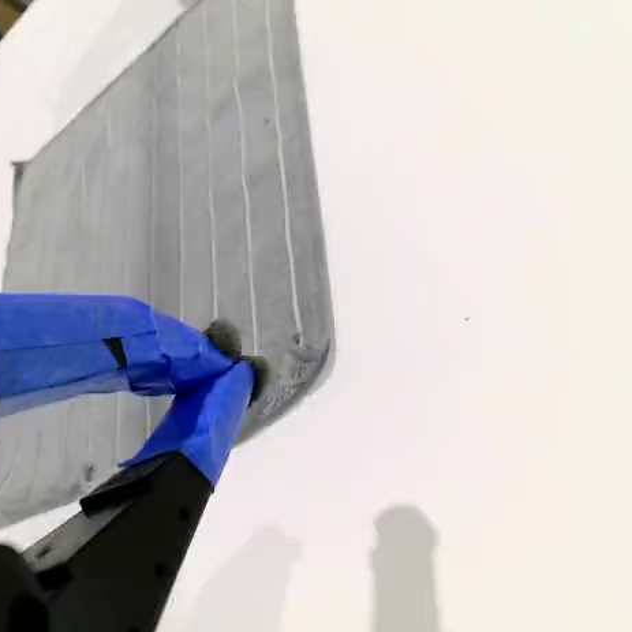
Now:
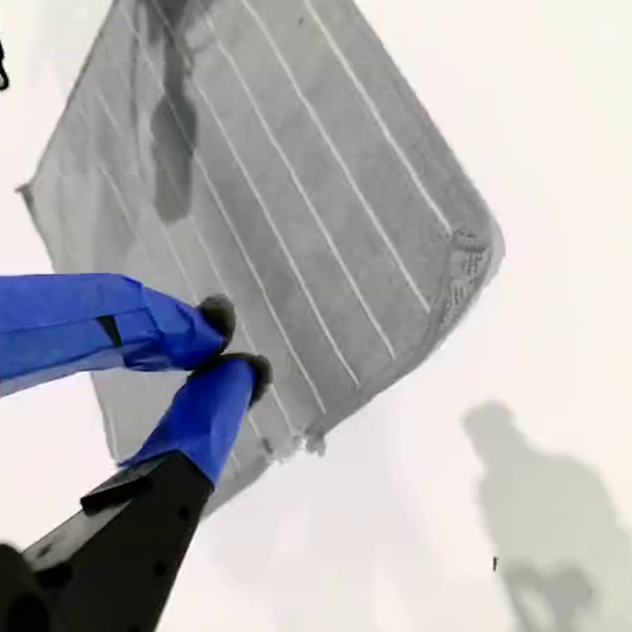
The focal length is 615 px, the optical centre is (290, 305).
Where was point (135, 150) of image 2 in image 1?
[113, 171]
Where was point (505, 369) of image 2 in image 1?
[292, 467]
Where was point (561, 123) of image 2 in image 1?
[403, 281]
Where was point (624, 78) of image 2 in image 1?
[455, 264]
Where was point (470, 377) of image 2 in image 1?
[265, 464]
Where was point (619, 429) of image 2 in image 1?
[349, 551]
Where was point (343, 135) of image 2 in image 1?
[259, 225]
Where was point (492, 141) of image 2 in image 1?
[354, 275]
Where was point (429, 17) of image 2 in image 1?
[351, 158]
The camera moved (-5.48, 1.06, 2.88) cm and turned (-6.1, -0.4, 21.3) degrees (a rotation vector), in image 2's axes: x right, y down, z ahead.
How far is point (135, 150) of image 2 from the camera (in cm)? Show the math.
In image 1: (113, 171)
Lens distortion: small
With the camera's turn undone = (113, 171) rotated by (6.1, 0.4, -21.3) degrees = (64, 178)
Shift in x = 64 - 135 = -71 px
Pixels from centre = 64 - 290 = -226 px
Depth = (focal length × move right - pixels from centre × move ahead) / shift = (615 × (-5.48) - (-226) × 2.88) / (-71) = (-3370.2 - (-650.88)) / (-71) = -2719.32 / (-71) = 38.3 cm
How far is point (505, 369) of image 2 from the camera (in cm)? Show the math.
In image 1: (292, 467)
Lens distortion: small
With the camera's turn undone = (292, 467) rotated by (6.1, 0.4, -21.3) degrees = (342, 388)
Shift in x = 342 - 505 = -163 px
Pixels from centre = 342 - 290 = 52 px
Depth = (focal length × move right - pixels from centre × move ahead) / shift = (615 × (-5.48) - 52 × 2.88) / (-163) = (-3370.2 - 149.76) / (-163) = -3519.96 / (-163) = 21.6 cm
